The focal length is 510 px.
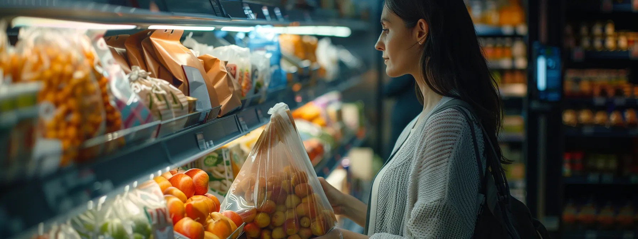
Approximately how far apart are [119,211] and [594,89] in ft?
15.0

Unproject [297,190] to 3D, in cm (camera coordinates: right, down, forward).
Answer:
(-6, 18, 131)

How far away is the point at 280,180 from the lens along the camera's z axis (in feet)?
4.27

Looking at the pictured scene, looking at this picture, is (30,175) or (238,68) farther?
(238,68)

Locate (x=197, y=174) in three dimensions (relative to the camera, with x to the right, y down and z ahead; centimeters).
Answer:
(-31, 14, 132)

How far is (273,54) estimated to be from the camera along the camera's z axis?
2.03m

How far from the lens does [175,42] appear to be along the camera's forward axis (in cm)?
142

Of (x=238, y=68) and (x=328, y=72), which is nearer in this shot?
(x=238, y=68)

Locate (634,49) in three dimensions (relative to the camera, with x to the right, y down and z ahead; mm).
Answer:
(2721, -603, 4430)

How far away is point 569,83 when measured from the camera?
4609 millimetres

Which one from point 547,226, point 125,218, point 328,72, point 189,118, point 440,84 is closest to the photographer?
point 125,218

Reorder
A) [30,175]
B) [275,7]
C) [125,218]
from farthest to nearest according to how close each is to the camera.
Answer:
1. [275,7]
2. [125,218]
3. [30,175]

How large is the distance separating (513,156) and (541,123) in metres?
1.32

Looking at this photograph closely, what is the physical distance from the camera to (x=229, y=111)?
145 cm

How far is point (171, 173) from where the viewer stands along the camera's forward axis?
4.33 ft

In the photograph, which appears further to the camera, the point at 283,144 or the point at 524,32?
the point at 524,32

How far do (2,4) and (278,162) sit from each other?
768mm

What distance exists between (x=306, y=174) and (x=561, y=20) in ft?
11.3

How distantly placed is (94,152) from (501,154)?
1.12m

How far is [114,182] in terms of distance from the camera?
0.86 metres

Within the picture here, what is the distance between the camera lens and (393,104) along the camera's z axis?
445 centimetres

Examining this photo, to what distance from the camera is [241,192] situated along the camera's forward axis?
4.32 feet

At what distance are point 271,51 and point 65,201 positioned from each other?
1.37m
